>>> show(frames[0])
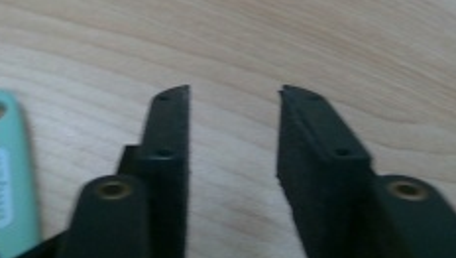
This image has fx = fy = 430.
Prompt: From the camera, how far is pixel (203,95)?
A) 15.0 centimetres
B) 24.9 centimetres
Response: A

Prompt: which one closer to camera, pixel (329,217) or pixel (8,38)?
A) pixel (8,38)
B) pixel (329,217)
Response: B

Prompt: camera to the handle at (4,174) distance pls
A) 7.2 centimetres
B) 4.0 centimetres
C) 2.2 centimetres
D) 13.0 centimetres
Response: D

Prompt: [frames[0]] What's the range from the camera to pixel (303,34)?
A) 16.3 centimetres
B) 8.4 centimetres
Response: A

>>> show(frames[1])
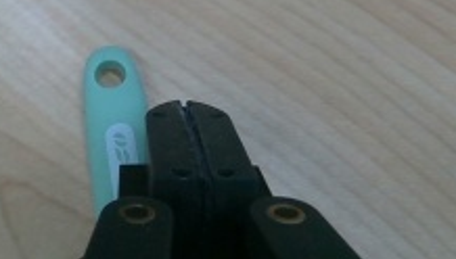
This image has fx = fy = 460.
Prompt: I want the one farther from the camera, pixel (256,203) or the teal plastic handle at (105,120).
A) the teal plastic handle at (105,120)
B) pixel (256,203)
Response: A

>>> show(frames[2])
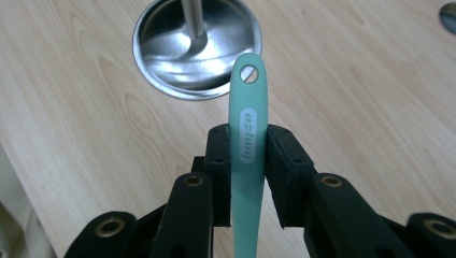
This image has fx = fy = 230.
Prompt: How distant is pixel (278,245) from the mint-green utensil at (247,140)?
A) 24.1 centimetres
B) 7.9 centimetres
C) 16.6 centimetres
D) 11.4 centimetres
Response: C

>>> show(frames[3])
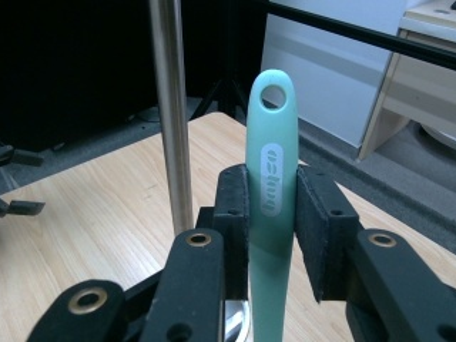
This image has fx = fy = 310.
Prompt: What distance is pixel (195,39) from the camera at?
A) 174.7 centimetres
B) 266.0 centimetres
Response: A

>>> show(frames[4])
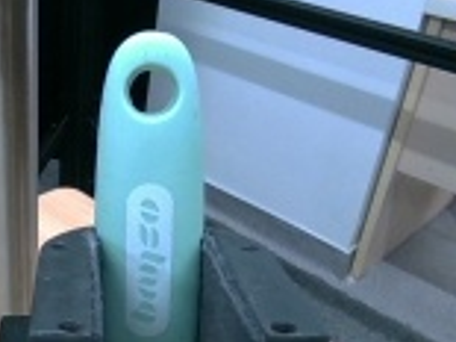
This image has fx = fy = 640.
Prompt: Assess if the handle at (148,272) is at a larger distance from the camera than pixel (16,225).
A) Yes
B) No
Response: B

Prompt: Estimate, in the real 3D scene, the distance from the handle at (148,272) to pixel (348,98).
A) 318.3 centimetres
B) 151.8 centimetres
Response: B

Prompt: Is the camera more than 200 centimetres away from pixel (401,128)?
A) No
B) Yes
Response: A

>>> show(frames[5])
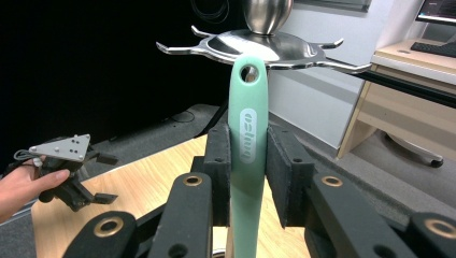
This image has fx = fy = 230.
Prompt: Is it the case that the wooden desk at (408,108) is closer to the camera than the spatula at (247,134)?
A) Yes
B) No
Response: B

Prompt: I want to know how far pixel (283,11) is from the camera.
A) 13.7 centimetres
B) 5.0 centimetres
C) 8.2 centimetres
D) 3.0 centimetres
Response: A

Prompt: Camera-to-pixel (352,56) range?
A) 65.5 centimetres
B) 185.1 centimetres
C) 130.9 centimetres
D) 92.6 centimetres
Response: C

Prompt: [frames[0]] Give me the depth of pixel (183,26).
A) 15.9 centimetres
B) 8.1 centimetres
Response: A

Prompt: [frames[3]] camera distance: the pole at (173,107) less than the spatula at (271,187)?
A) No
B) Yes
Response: A

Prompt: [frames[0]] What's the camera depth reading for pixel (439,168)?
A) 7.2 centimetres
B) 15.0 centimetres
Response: B

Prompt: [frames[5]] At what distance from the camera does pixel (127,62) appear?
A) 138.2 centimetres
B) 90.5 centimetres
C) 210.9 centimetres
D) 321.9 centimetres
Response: A

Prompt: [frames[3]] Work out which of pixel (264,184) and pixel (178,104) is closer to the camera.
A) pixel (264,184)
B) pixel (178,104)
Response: A

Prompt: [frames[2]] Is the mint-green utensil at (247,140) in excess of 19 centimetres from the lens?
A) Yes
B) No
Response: B

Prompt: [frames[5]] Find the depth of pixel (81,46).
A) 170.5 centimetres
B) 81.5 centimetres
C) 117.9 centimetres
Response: C

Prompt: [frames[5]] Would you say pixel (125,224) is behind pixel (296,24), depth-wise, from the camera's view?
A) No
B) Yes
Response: A

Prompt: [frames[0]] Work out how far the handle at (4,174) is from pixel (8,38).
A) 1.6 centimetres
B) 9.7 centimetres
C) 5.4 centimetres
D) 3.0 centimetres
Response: C

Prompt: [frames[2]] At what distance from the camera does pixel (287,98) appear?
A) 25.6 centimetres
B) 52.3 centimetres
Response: A

